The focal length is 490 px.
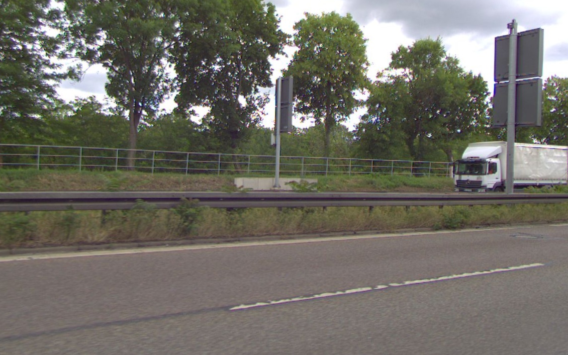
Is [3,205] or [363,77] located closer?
[3,205]

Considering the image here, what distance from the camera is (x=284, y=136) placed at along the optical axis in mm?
44661

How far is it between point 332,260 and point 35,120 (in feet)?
83.0

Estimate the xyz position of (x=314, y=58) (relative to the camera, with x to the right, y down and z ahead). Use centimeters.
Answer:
(245, -935, 4053)

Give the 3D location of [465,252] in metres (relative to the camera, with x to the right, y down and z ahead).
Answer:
(3.13, 1.25, 9.02)

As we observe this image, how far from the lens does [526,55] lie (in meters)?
17.2

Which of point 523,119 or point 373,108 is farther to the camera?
point 373,108

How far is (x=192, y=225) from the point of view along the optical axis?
29.7 ft

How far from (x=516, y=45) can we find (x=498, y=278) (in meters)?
12.7

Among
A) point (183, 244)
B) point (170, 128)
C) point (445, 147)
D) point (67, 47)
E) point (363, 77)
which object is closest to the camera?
point (183, 244)

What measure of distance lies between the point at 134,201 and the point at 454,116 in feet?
141

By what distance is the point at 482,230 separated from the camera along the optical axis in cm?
1242

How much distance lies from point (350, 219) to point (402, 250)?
108 inches

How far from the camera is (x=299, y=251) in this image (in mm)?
8464

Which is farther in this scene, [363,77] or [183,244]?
[363,77]

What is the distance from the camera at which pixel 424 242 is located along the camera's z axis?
10135 millimetres

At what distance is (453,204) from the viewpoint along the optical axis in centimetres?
1396

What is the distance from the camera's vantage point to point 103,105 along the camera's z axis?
32.6 m

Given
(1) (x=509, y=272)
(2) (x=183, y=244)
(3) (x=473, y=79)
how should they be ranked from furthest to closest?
1. (3) (x=473, y=79)
2. (2) (x=183, y=244)
3. (1) (x=509, y=272)

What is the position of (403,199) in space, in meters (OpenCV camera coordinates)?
(3.05, 0.53, 13.17)

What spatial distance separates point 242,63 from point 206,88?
748cm

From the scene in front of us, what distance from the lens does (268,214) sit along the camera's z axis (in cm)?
1118

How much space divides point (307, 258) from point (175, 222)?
2.71 meters
